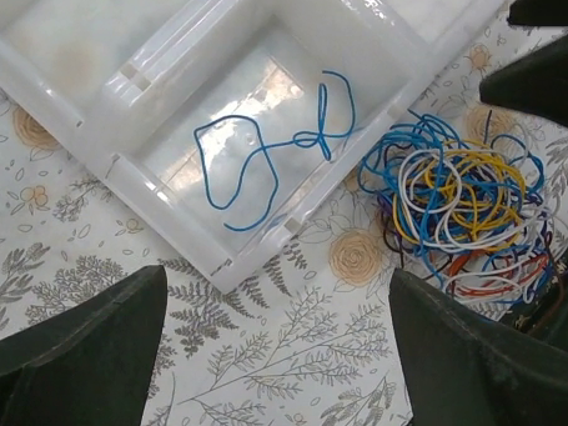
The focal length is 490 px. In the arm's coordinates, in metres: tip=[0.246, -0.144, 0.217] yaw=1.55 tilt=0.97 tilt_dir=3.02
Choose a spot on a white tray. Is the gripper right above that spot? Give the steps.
White tray: at (132, 29)
Going straight down, the gripper lands at: (245, 271)
Gap right in the image ≈ -0.076 m
Gap up in the image ≈ 0.166 m
Image right, in the arm's axes = (cos(yaw), sin(yaw)) = (cos(1.55), sin(1.55)) = (0.021, 1.000)
Image up, in the arm's axes = (-sin(yaw), cos(yaw)) = (-1.000, 0.021)
Move = gap right * image right + gap up * image up = -0.076 * (0.021, 1.000) + 0.166 * (-1.000, 0.021) = (-0.168, -0.073) m
Target = tip + move = (0.246, -0.144) + (-0.168, -0.073) = (0.078, -0.217) m
Length of the move = sqrt((-0.168)^2 + (-0.073)^2) = 0.183 m
Lined up (within 0.02 m)? 0.183 >= 0.02, so no
